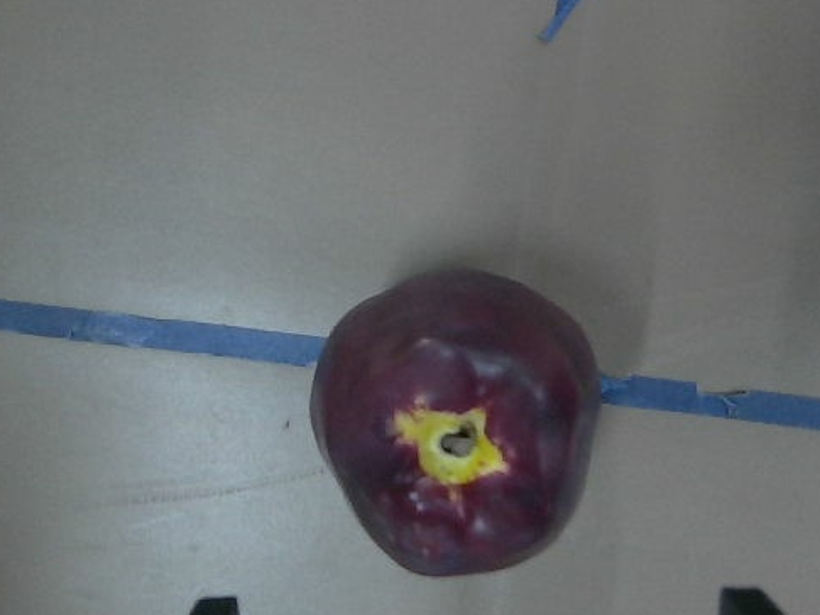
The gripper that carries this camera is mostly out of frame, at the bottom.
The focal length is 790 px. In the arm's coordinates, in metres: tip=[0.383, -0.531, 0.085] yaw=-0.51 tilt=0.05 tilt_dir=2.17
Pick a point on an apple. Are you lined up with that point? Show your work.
Apple: at (457, 419)
Where the gripper would land: (471, 573)
Error right in the image ≈ -0.003 m
Error up in the image ≈ 0.036 m
Image right, in the arm's axes = (cos(yaw), sin(yaw)) = (cos(-0.51), sin(-0.51)) = (0.873, -0.488)
Image up, in the arm's axes = (-sin(yaw), cos(yaw)) = (0.488, 0.873)
Move = error right * image right + error up * image up = -0.003 * (0.873, -0.488) + 0.036 * (0.488, 0.873) = (0.015, 0.033) m
Goal = tip + move = (0.383, -0.531) + (0.015, 0.033) = (0.398, -0.498) m
Length of the move = sqrt(0.015^2 + 0.033^2) = 0.036 m
Lined up (within 0.02 m)? 0.036 >= 0.02, so no
